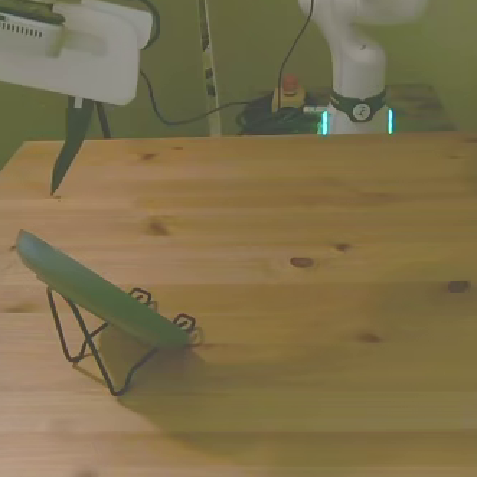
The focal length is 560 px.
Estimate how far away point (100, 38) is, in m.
0.451
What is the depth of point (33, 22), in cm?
43.8
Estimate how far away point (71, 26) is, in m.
0.444
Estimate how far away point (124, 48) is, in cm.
45.4
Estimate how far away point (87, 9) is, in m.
0.438
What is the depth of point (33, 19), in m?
0.437
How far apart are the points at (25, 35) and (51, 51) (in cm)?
2.2
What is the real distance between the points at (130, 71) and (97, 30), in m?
0.040
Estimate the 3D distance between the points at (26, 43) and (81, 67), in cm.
4.4
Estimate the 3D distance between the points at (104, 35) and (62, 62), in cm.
4.1
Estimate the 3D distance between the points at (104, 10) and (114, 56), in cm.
3.7
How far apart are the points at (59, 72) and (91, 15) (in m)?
0.054
